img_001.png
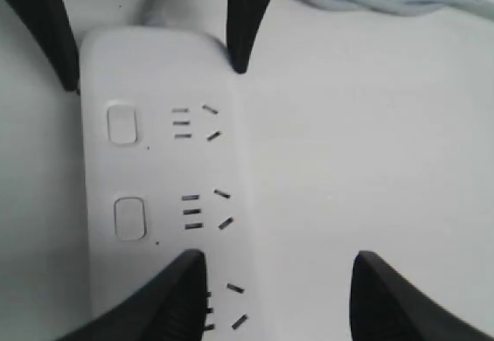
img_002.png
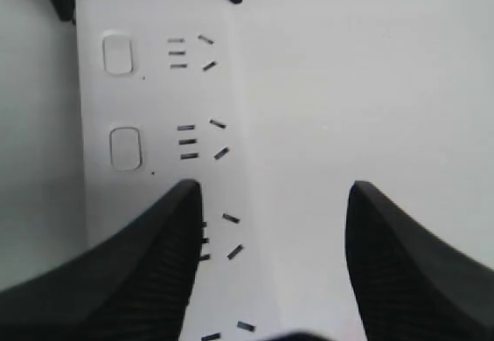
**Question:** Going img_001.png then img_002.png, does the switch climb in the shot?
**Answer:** Yes

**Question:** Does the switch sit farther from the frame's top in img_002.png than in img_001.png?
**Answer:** No

